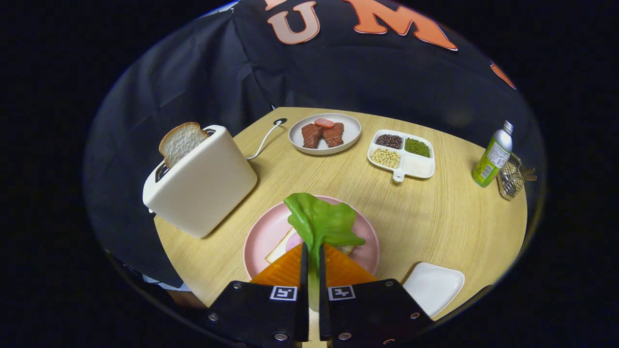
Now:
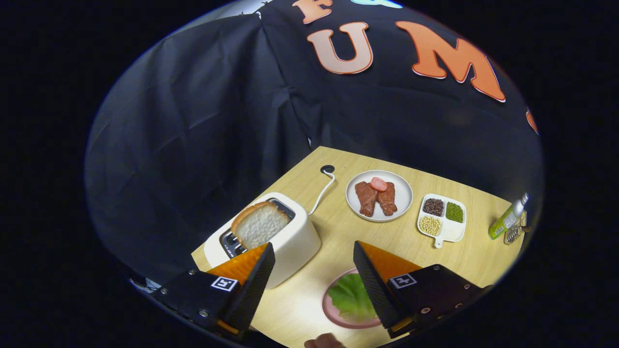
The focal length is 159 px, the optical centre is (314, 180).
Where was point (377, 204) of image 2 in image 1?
[322, 140]
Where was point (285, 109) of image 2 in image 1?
[248, 81]
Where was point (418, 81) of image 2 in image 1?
[363, 39]
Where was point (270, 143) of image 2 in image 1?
[235, 113]
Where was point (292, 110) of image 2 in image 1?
[255, 81]
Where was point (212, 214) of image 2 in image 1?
hidden
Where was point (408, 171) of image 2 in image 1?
[362, 115]
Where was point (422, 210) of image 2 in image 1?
[374, 142]
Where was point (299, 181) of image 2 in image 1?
[251, 134]
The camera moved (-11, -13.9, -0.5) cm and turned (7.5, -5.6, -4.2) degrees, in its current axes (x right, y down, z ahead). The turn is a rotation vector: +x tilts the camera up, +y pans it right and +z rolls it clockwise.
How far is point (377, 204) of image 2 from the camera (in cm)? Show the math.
Match in image 1: (322, 140)
Lens distortion: too large to triangulate
Depth by eye ≈ 42.2 cm
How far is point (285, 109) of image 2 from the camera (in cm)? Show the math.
Match in image 1: (248, 81)
Lens distortion: too large to triangulate
Depth by eye ≈ 88.4 cm
